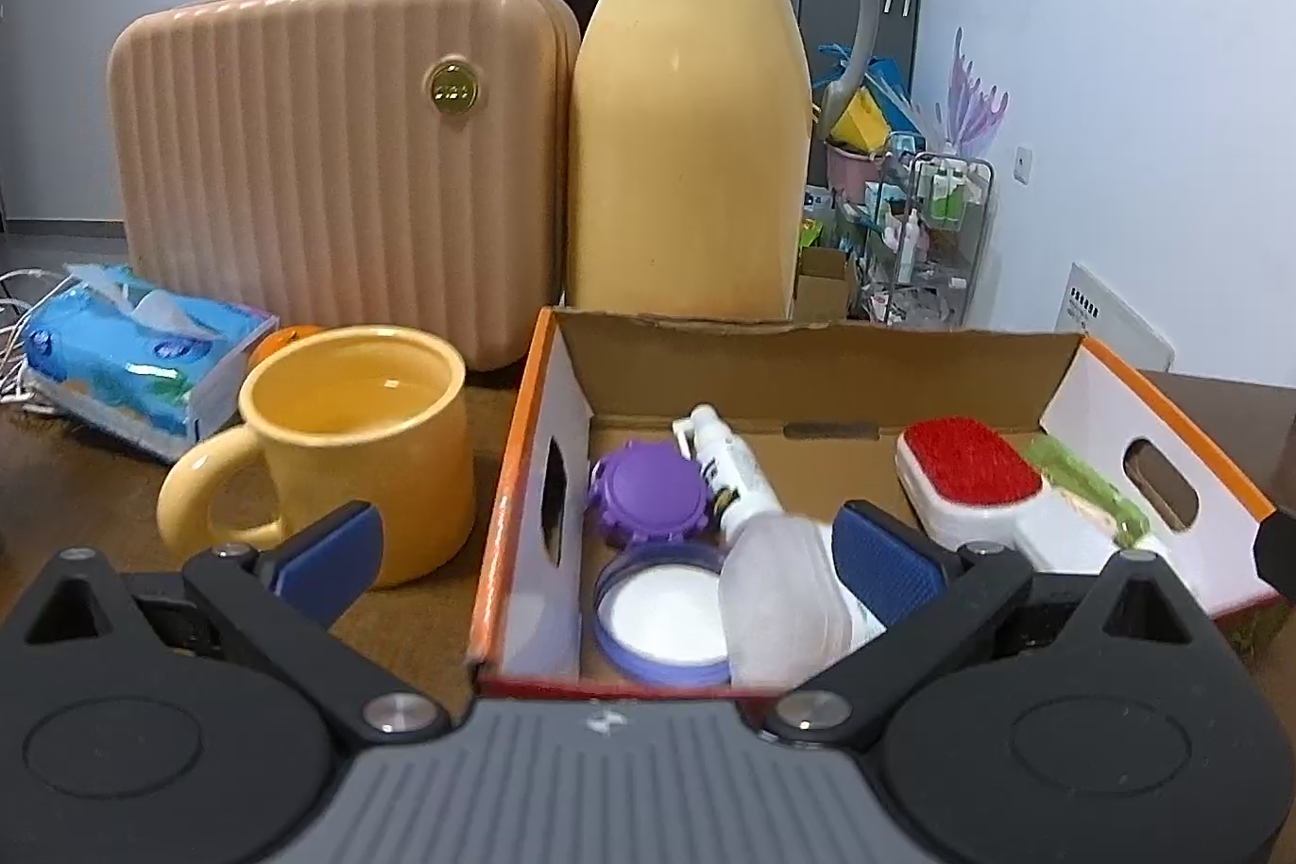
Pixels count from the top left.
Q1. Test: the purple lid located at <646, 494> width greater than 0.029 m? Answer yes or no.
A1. Yes

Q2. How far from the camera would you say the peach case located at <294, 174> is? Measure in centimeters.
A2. Around 37.5 cm

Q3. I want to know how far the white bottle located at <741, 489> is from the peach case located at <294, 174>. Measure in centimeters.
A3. Around 29.9 cm

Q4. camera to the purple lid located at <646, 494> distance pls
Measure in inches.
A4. Around 11.7 in

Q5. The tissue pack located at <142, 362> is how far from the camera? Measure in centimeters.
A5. Around 30.9 cm

